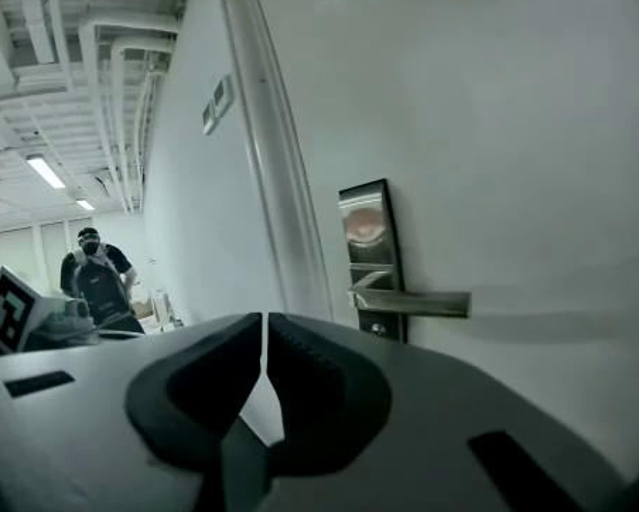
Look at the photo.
<question>What's the distance from my viewpoint to the lock plate located at column 369, row 248 in centimetres? Round it.</question>
<answer>The depth of the lock plate located at column 369, row 248 is 28 cm.</answer>
<question>The spot at column 434, row 201 and the spot at column 167, row 185: which is further from the camera?</question>
<answer>Between the spot at column 434, row 201 and the spot at column 167, row 185, the greater distance from the camera belongs to the spot at column 167, row 185.</answer>
<question>The spot at column 255, row 301 — depth in centimetres? Round it.</question>
<answer>The spot at column 255, row 301 is at a depth of 56 cm.</answer>
<question>depth from camera for the spot at column 105, row 122
Use centimetres. Round it.</question>
<answer>The depth at the spot at column 105, row 122 is 94 cm.</answer>
<question>Assess if the spot at column 355, row 71 is at a larger distance from the camera than the spot at column 176, row 260. True or false?</question>
<answer>False.</answer>
<question>Any idea how far the spot at column 105, row 122 is from the lock plate located at column 369, row 248 in centimetres? Round it.</question>
<answer>Measured in 3D, the distance from the spot at column 105, row 122 to the lock plate located at column 369, row 248 is 214 cm.</answer>
<question>What's the distance between the spot at column 176, row 260 and the spot at column 434, row 201 in centimetres? Round it.</question>
<answer>The actual distance between the spot at column 176, row 260 and the spot at column 434, row 201 is close to 164 cm.</answer>
